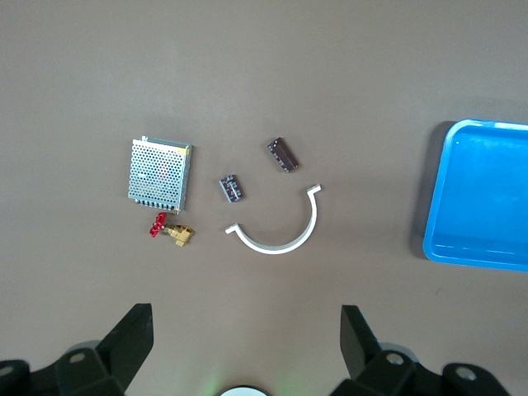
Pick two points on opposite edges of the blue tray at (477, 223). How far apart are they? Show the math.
Real size ≈ 26.3 cm
Opposite edges: (474, 266), (489, 121)
Apparent size = √((489 − 474)² + (266 − 121)²) = 146 px
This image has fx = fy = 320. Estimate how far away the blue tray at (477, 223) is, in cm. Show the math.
Depth = focal length × real size ÷ apparent size = 320 × 26.3 ÷ 146 = 57.6 cm
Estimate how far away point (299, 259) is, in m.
0.64
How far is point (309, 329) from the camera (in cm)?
67.4
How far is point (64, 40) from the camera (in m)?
0.58
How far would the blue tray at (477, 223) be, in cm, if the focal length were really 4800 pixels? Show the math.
Depth = focal length × real size ÷ apparent size = 4800 × 26.3 ÷ 146 = 864.7 cm
